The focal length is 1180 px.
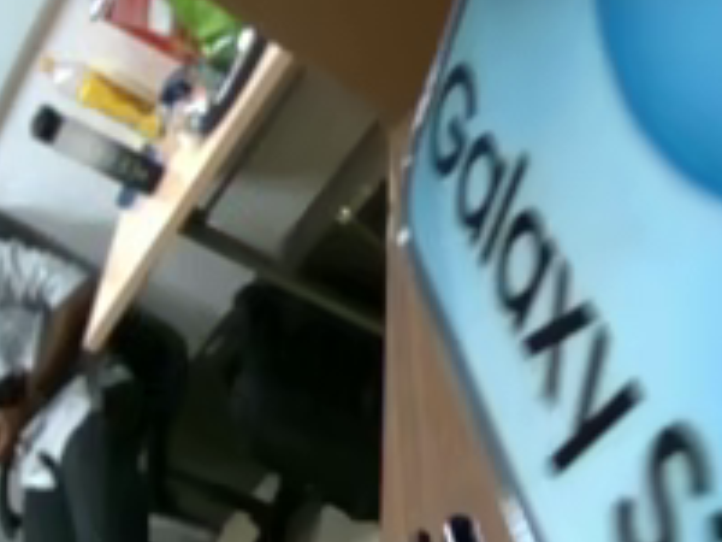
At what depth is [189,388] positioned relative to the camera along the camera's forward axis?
255.2cm

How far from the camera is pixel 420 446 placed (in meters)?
0.527

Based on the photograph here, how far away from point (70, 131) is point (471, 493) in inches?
78.84

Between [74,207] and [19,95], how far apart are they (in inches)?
9.97

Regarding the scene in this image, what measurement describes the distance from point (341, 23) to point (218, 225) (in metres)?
1.678

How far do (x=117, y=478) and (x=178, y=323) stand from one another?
0.378 metres

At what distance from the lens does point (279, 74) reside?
6.178 ft

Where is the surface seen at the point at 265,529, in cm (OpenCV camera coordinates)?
(-22.2, 61.5, 276.9)

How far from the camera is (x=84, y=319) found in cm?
252.8

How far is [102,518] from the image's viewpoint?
238.7 cm

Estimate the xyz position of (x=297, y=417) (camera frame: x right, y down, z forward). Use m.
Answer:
(-0.120, 0.292, 2.331)

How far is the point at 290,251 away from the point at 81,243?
0.488 metres

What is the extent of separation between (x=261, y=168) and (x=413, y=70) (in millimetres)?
1582

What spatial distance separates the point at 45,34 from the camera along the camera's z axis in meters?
2.388

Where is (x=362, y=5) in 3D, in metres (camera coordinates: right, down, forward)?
(0.004, -0.157, 0.731)

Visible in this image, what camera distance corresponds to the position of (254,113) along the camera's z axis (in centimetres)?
193.0

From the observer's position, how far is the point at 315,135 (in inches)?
89.61

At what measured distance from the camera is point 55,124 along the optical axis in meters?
2.358
